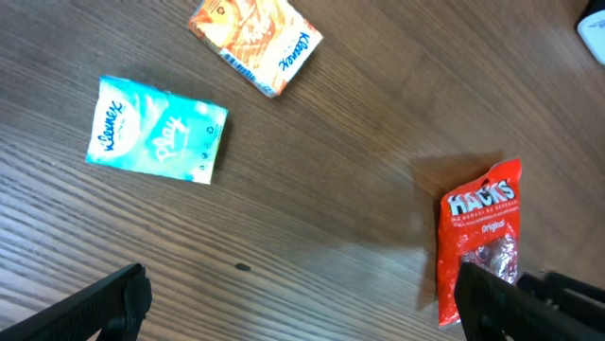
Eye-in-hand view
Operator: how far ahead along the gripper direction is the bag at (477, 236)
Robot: 17.6 centimetres
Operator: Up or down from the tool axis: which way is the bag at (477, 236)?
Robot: down
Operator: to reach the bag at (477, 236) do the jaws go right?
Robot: yep
